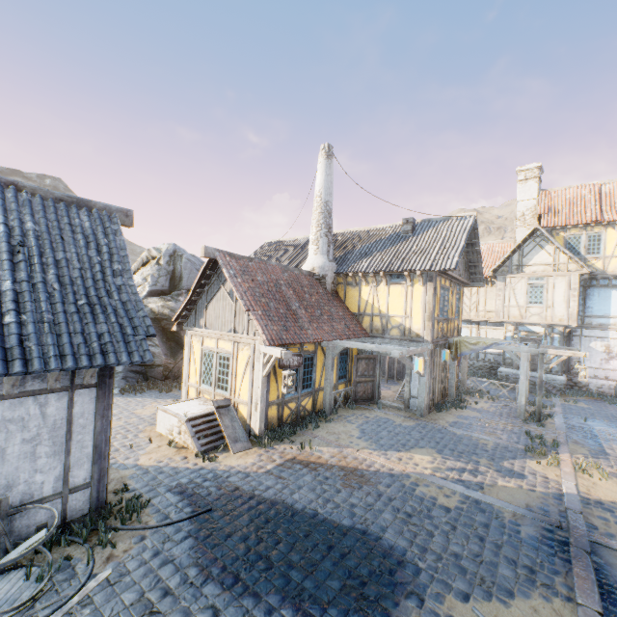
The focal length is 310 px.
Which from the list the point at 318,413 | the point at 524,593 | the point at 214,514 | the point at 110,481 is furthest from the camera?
the point at 318,413

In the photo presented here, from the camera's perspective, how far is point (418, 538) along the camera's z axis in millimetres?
5586

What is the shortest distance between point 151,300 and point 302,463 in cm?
1172

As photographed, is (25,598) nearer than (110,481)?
Yes

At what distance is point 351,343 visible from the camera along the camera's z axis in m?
11.2

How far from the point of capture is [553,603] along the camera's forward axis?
4430 millimetres

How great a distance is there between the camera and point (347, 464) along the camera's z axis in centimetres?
817

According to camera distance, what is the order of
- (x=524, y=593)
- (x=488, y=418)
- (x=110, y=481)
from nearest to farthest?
(x=524, y=593)
(x=110, y=481)
(x=488, y=418)

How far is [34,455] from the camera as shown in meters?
4.94

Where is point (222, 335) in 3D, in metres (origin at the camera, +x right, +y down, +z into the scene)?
(-2.90, 0.89, 10.38)

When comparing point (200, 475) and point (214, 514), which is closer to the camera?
point (214, 514)

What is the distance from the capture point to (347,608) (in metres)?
4.18

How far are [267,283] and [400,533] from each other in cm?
810

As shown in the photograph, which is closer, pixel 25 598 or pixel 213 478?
pixel 25 598

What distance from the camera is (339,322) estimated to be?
13.2 meters

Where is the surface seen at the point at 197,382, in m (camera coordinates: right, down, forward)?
(-4.04, 2.67, 11.19)

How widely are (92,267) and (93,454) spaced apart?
343 cm

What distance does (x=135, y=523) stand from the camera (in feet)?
18.2

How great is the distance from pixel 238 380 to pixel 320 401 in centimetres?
362

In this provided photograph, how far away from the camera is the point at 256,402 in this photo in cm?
930

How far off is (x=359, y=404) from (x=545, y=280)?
14.5 meters

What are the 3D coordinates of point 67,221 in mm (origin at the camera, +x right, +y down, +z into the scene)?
(-4724, -1713, 6059)

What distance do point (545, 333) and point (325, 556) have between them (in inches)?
758
